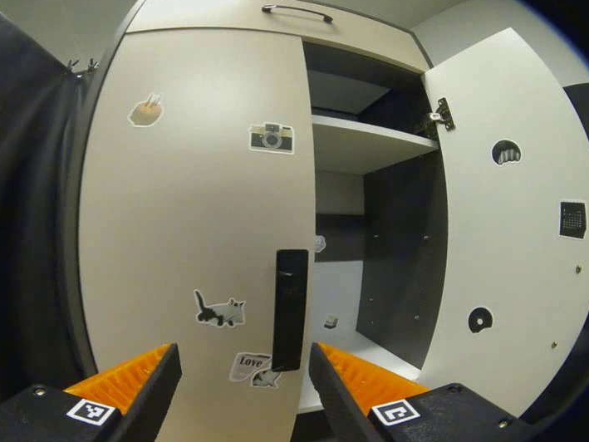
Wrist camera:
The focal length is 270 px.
Q: distance camera the spot at (118, 120)
Use cm. Leave out the unit.
A: 21.7
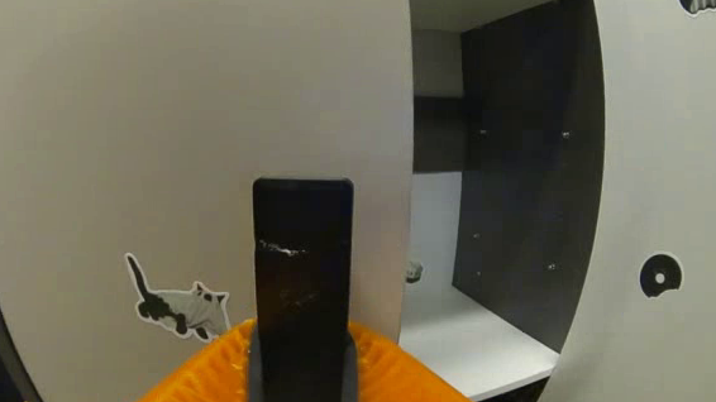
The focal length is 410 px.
Q: distance camera the spot at (598, 108)
Use cm. Leave out the unit.
A: 32.0
